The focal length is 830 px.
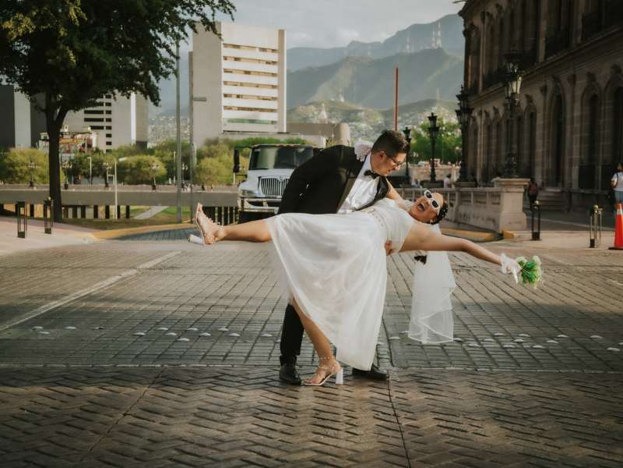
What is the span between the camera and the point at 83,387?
19.3 ft

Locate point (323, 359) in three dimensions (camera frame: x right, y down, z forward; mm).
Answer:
(87, 909, 5965)

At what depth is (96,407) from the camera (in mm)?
5336

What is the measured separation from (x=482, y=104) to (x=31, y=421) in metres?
56.7

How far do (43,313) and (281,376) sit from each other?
172 inches

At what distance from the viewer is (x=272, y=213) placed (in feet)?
86.8

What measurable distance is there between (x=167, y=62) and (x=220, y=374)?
2452 centimetres

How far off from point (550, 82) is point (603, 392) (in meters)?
37.6

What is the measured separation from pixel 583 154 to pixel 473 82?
2786cm

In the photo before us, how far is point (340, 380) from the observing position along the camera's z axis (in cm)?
602

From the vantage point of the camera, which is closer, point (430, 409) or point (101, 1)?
point (430, 409)

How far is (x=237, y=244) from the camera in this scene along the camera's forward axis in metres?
21.0

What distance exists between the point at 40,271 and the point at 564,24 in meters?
32.3

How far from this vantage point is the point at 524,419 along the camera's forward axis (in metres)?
5.16

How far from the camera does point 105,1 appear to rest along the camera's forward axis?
26703 millimetres

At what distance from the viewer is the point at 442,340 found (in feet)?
20.8

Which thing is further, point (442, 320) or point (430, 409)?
point (442, 320)

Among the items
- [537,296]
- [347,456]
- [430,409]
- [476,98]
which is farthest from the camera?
[476,98]

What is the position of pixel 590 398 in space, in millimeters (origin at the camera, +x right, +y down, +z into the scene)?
(1922, 1134, 5680)

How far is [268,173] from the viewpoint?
2675cm

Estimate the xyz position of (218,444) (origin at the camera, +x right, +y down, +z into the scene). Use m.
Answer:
(-0.52, 1.18, 4.61)

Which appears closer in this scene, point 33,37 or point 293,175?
point 293,175

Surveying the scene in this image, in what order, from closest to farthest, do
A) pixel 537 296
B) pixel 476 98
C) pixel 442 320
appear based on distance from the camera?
pixel 442 320
pixel 537 296
pixel 476 98
